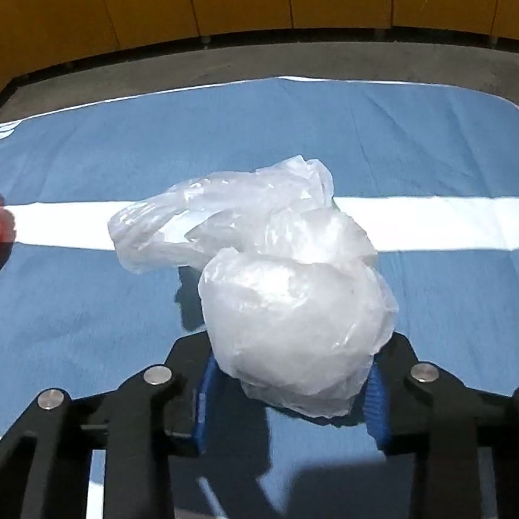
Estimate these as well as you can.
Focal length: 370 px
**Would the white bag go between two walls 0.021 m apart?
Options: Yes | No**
No

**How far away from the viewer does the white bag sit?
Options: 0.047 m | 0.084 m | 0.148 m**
0.084 m

